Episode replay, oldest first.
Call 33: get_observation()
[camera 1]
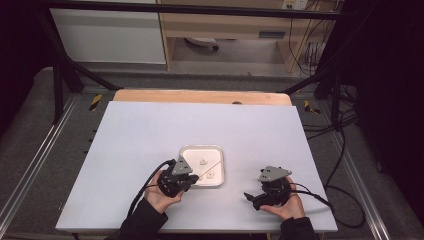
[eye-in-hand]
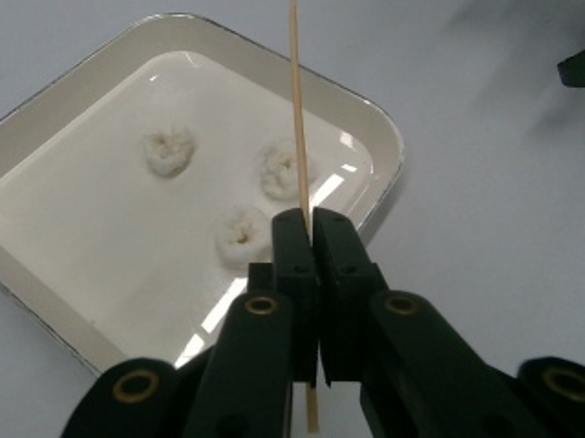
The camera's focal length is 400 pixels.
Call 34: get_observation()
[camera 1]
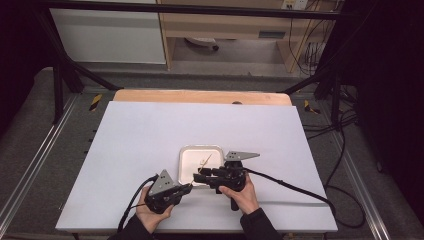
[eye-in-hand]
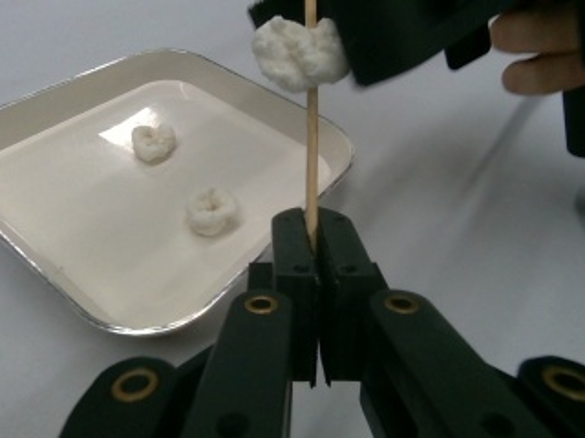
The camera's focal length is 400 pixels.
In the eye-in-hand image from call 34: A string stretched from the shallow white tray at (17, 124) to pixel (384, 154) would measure 19.6 cm.
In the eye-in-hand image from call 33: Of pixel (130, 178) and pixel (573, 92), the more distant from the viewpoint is pixel (573, 92).
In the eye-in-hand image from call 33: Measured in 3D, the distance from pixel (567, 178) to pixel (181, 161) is 17.7 cm.
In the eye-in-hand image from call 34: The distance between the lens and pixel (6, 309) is 13.8 cm.
